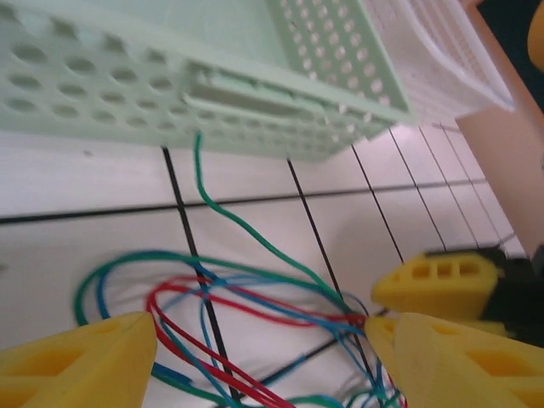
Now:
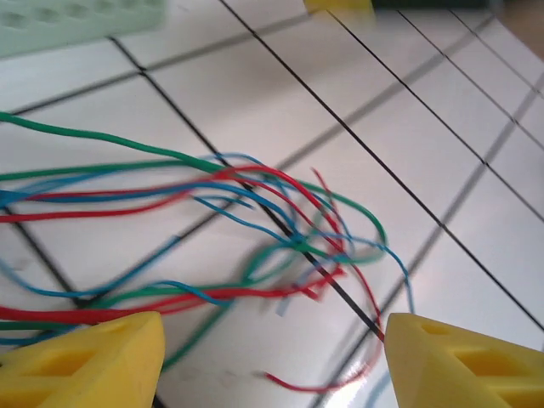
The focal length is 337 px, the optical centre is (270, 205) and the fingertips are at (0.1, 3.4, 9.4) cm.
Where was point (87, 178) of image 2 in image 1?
[260, 281]
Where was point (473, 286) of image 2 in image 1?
out of view
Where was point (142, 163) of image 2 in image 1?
[293, 279]
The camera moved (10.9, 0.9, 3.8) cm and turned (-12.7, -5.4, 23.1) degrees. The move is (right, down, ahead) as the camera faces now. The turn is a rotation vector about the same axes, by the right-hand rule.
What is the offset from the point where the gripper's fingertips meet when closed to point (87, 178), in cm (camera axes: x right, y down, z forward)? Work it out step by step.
Match in image 1: (260, 281)
Lens distortion: small
With the camera's turn undone = (260, 281) rotated by (12.7, 5.4, -23.1) degrees = (306, 199)
Parallax in x = 306 − 87 = 219 px
Pixels from centre = 306 − 270 = 36 px
Depth = (focal length × move right − pixels from centre × move ahead) ÷ parallax = (337 × 10.9 − 36 × 3.8) ÷ 219 = (3673.3 − 136.8) ÷ 219 = 3536.5 ÷ 219 = 16.1 cm
Right of the camera = (x − centre x) × depth ÷ focal length = (87 − 270) × 16.1 ÷ 337 = -8.7 cm
Down from the camera = (y − centre y) × depth ÷ focal length = (178 − 205) × 16.1 ÷ 337 = -1.3 cm
Offset = (right, down, depth) − fingertips = (-8.7, -1.3, 16.1) − (0.1, 3.4, 9.4) = (-8.8, -4.7, 6.7) cm
Would the fingertips close on that exact spot? no
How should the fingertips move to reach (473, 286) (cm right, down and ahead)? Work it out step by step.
Match in image 1: out of view, so can't triangulate
Estimated depth ≈ 21.9 cm
Right of the camera = (x − centre x) × depth ÷ focal length = (473 − 270) × 21.9 ÷ 337 = 13.2 cm
Down from the camera = (y − centre y) × depth ÷ focal length = (286 − 205) × 21.9 ÷ 337 = 5.3 cm
Offset = (right, down, depth) − fingertips = (13.2, 5.3, 21.9) − (0.1, 3.4, 9.4) = (13.1, 1.9, 12.5) cm
Would the fingertips close on that exact spot? no
